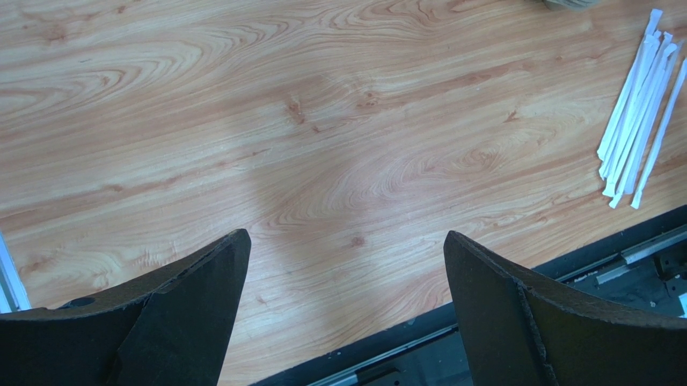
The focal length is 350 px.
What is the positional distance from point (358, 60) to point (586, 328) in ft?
1.334

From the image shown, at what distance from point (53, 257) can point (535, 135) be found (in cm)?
59.0

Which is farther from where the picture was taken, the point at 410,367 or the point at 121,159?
the point at 410,367

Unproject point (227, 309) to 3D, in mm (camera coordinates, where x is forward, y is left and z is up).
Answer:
(123, 43, -40)

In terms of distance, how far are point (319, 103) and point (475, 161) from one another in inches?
8.44

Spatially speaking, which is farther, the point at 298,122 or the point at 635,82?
the point at 635,82

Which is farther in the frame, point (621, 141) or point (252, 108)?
point (621, 141)

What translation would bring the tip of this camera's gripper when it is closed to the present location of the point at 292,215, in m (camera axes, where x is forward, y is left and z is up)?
(0.258, 0.065, -0.003)

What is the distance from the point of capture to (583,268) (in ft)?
1.618

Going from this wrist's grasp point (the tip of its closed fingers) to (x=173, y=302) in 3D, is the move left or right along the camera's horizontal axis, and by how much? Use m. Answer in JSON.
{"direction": "left", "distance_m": 0.042}

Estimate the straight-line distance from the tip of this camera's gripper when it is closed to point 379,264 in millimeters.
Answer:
289

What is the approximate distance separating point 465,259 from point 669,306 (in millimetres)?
591

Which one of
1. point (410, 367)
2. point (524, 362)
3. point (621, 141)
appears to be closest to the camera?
point (524, 362)

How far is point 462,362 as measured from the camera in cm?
44.8

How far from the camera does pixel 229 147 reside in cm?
39.3

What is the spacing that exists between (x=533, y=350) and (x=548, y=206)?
45.9 cm

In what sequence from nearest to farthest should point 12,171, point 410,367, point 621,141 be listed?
point 12,171 → point 410,367 → point 621,141

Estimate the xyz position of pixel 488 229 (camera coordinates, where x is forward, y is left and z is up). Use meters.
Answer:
(0.457, -0.184, -0.044)

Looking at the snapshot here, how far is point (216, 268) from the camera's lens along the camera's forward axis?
4.42 inches

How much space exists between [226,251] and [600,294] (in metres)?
0.555

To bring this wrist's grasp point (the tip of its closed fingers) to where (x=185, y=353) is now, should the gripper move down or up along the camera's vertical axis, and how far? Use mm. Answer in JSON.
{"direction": "down", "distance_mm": 23}

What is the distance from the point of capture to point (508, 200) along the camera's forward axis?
462 millimetres

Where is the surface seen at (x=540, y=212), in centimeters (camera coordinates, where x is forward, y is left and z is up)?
(47.2, -26.2, -2.1)

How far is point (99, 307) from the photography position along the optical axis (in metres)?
0.070

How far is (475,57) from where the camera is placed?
1.478 ft

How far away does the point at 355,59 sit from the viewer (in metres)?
0.420

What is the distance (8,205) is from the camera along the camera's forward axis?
1.150 feet
